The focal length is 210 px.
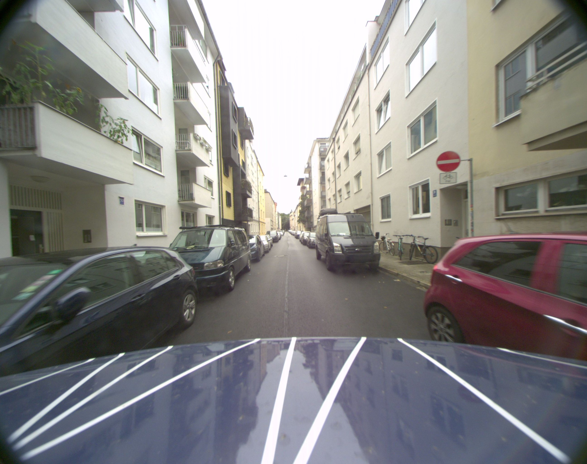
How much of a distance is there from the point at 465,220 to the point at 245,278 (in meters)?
8.24

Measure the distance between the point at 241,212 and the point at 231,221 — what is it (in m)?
1.72

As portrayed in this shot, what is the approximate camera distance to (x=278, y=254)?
15.2m

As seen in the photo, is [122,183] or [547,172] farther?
[122,183]

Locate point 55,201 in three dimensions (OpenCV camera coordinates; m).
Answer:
(-7.16, -0.98, 6.18)

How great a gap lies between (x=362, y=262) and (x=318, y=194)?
35.6 meters

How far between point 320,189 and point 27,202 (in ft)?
123

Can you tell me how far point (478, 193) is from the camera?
5.61m

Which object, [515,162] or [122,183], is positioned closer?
[515,162]

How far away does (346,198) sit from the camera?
68.2 feet

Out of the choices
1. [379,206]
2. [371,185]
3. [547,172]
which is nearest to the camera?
[547,172]

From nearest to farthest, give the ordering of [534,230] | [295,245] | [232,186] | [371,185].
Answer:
[534,230]
[371,185]
[232,186]
[295,245]

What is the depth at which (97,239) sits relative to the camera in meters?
6.33

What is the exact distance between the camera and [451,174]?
225 inches

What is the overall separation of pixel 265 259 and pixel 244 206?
541 inches

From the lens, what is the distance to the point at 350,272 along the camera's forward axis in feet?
26.6

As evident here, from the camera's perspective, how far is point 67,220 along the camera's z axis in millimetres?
6306

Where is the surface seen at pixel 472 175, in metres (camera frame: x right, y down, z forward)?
(4.81, -1.60, 5.59)

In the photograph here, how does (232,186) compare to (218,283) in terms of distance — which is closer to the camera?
(218,283)

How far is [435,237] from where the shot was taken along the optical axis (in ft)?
25.5

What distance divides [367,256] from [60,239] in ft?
31.9

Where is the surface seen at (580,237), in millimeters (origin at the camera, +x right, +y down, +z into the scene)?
(5076, 60, 3654)

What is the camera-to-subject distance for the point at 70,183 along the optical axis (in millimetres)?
5474
